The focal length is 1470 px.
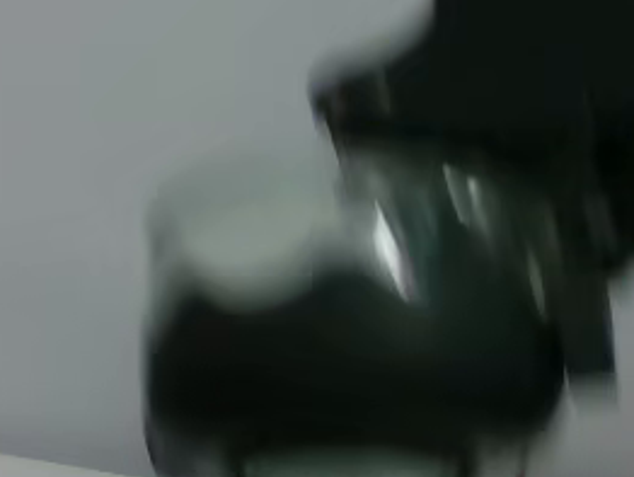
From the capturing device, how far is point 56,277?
0.881 m

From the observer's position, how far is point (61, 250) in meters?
0.879

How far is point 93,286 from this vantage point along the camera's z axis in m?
0.880

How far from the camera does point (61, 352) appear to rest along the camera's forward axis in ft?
2.907

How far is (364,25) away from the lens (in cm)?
85.2

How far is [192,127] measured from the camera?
34.04 inches
